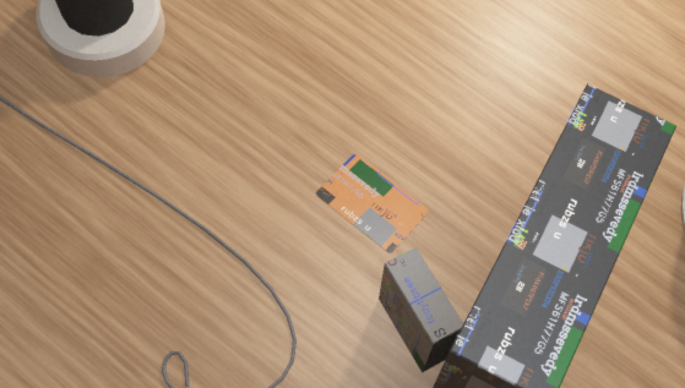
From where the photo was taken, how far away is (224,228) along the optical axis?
0.780m

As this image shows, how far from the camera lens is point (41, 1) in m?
0.834

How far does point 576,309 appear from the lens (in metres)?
0.453

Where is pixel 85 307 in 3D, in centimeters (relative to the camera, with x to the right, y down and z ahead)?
(-20.7, 9.2, 74.8)

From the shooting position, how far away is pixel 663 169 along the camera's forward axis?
813 mm

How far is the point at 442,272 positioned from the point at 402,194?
0.080 metres

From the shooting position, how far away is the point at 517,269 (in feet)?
1.515

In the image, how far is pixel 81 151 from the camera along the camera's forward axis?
0.809 metres

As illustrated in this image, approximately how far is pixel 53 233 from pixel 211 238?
13.0 centimetres

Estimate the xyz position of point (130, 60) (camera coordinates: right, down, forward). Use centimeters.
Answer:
(-18.9, -11.9, 82.9)

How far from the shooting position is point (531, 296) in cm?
45.6

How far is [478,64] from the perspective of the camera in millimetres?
858

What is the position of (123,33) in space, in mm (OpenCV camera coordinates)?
(-193, -142, 821)

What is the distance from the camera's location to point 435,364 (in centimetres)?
72.6
